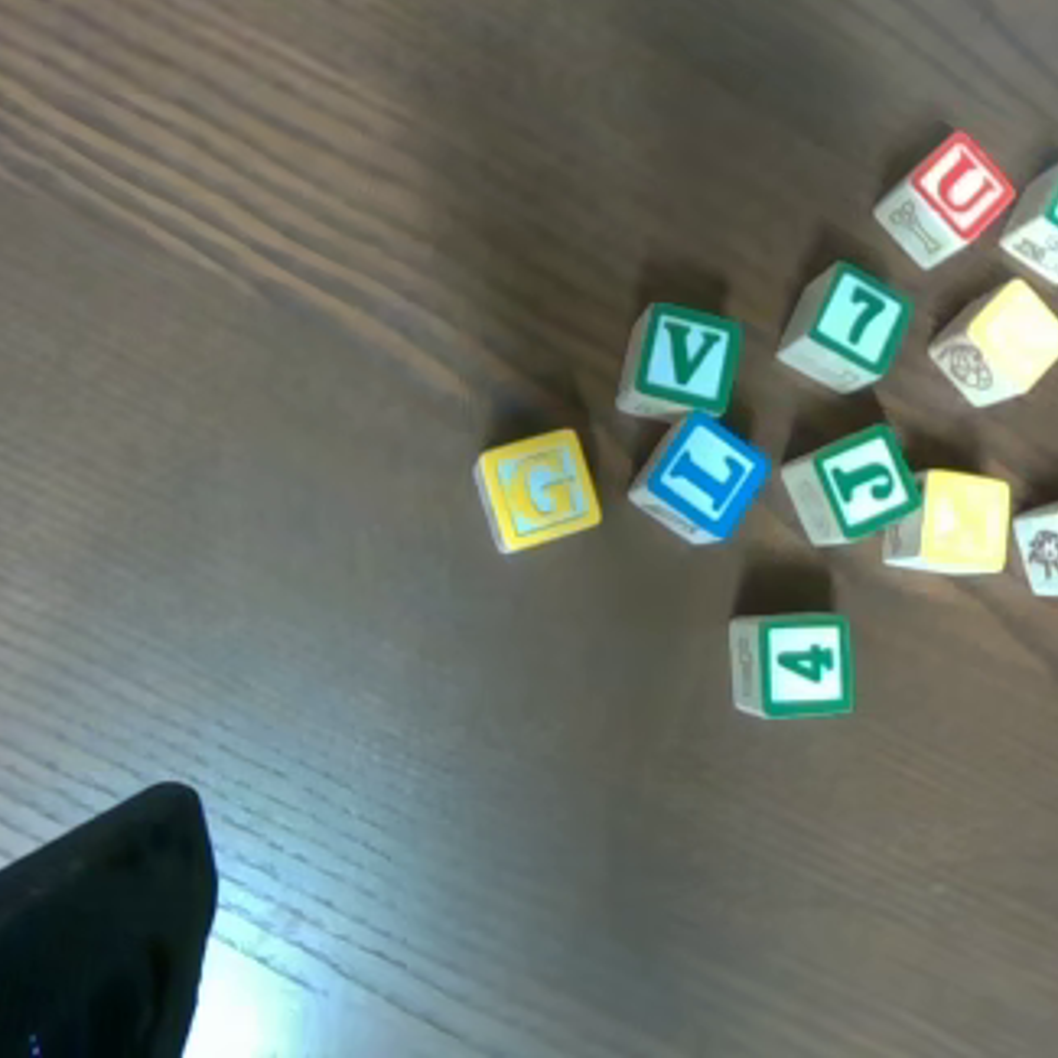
1. Versus the yellow cube at pixel (945, 538), is the blue-lettered cube at pixel (708, 470) further right or further left in the image?
left
2. If the fingers spread to 2 centimeters, is the block at pixel (1004, 343) narrow enough for them?
no
3. Imagine someone sliding the block at pixel (1004, 343) over to the blue-lettered cube at pixel (708, 470). Right or left, in the image?
left
4. As the frame is displayed, does the yellow cube at pixel (945, 538) sit down or up from the block at pixel (1004, 343)?
down
5. Is the blue-lettered cube at pixel (708, 470) narrow enough to fit between fingers with a 2 centimeters opening?
no
